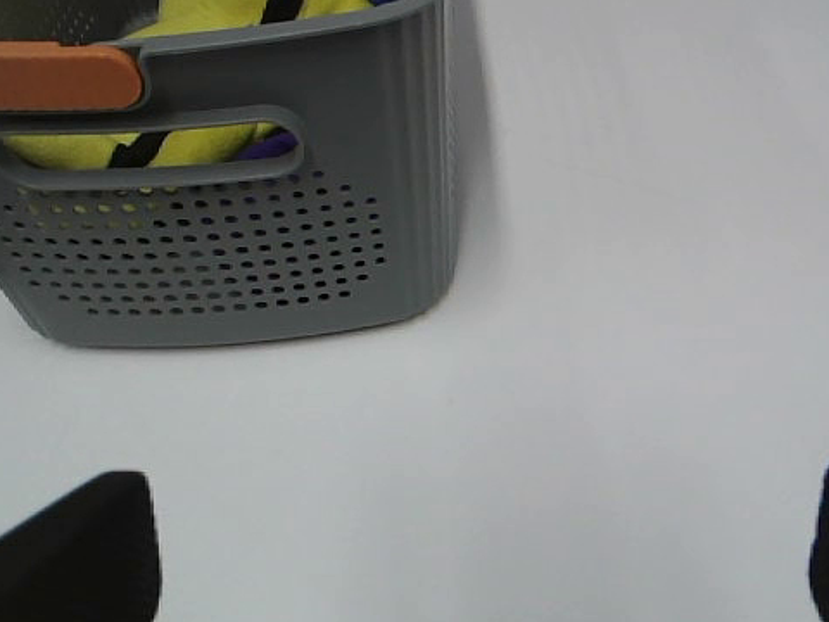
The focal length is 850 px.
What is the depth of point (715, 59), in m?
0.577
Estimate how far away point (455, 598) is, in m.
0.351
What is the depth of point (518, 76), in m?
0.573
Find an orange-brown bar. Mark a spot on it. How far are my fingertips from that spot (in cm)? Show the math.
Where the fingertips would meet: pixel (483, 525), depth ~ 12.1 cm
Orange-brown bar: pixel (37, 76), depth ~ 28.8 cm
Ahead = object depth - fingertip depth = 28.8 - 12.1 = 16.7 cm
Right of the fingertips ~ -14.9 cm
Down from the fingertips ~ -10.7 cm
Distance = sqrt(ahead**2 + right**2 + down**2) = sqrt(16.7**2 + (-14.9)**2 + (-10.7)**2) = 24.8 cm
